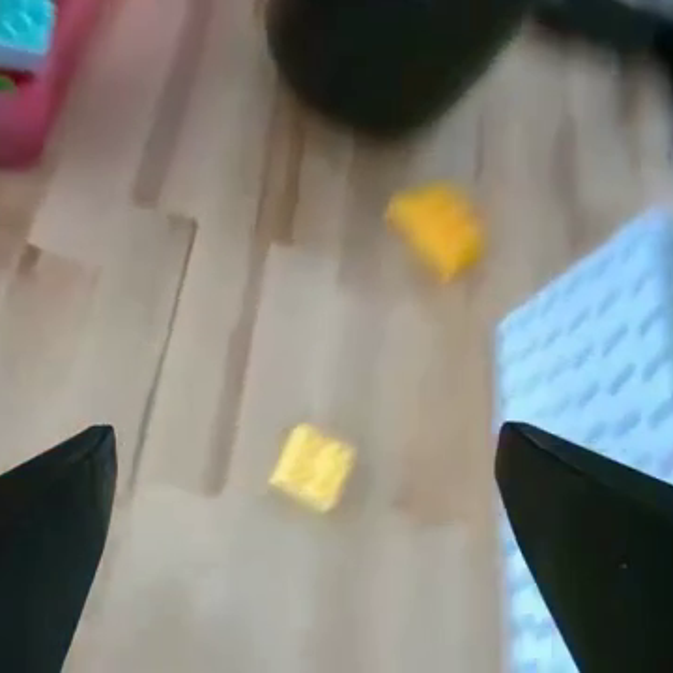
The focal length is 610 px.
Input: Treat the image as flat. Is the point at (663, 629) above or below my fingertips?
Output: below
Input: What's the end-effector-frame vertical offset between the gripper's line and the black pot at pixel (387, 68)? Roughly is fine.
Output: up: 0.09 metres
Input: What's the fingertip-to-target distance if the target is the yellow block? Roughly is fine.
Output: about 0.19 metres
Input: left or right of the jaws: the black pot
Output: right
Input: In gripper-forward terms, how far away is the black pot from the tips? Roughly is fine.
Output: about 0.28 metres
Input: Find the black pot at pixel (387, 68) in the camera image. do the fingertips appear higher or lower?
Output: lower
